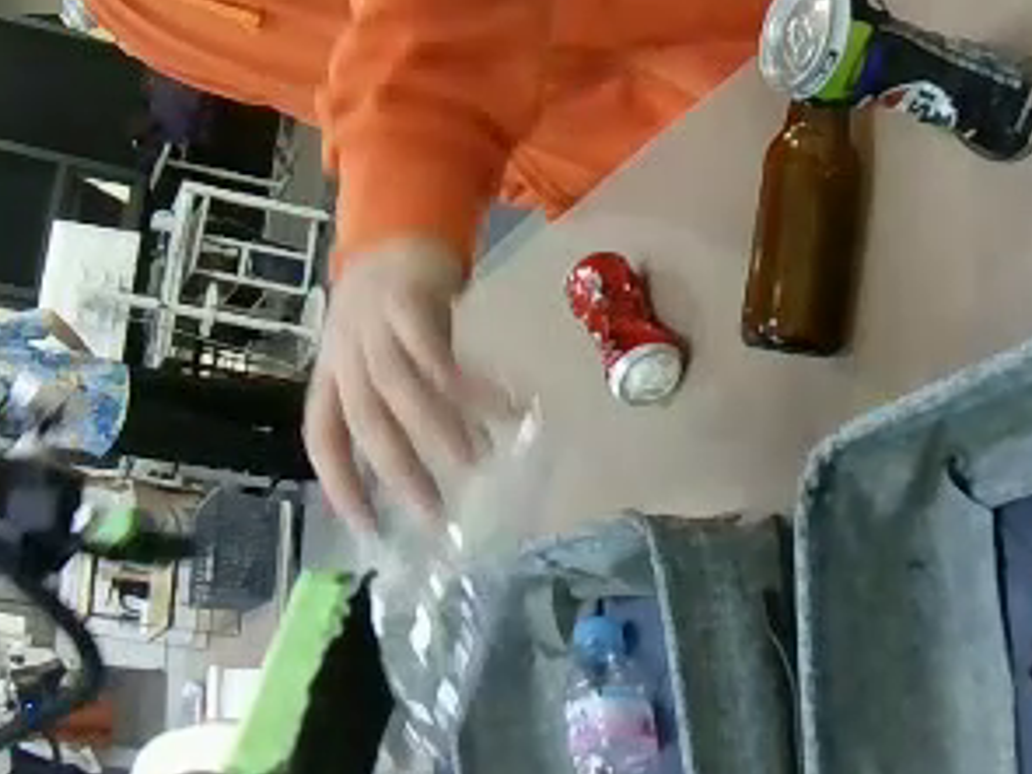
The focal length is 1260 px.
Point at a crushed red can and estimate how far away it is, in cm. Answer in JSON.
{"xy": [641, 355], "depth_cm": 81.3}
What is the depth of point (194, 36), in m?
0.92
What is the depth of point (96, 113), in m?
6.05
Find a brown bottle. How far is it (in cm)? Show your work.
Location: (799, 299)
Opposite edges: (757, 221), (858, 235)
Apparent span = sqrt((858 - 757)^2 + (235 - 221)^2) = 102 px
Real span ≈ 5.5 cm
Distance from the camera = focal length * real span / apparent span = 1260 * 5.5 / 102 = 67.9 cm
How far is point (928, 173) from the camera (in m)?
0.64
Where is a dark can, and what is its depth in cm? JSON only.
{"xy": [837, 47], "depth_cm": 51.7}
